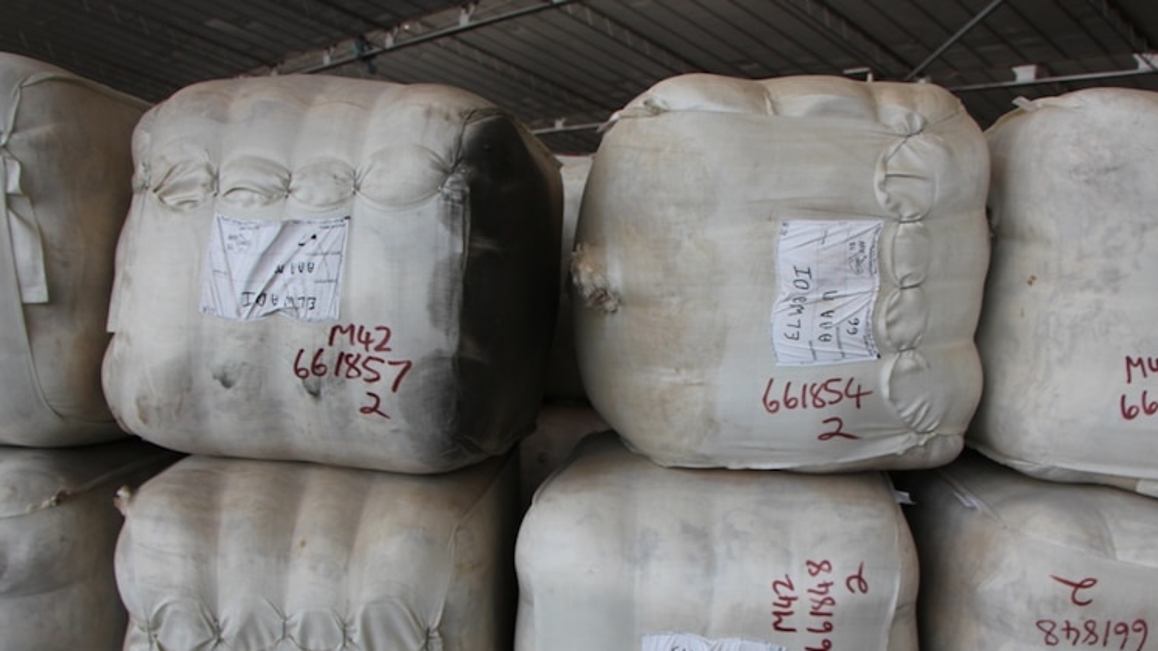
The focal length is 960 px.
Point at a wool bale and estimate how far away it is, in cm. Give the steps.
Pixel: (784, 274)
Edge pixels: (575, 305), (986, 243)
Apparent size = √((986 − 575)² + (305 − 243)²) = 416 px
True size ≈ 81.7 cm
Depth = focal length × true size / apparent size = 960 × 81.7 / 416 = 188.5 cm
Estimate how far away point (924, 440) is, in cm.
193.8
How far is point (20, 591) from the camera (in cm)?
205.2
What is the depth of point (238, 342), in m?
1.915
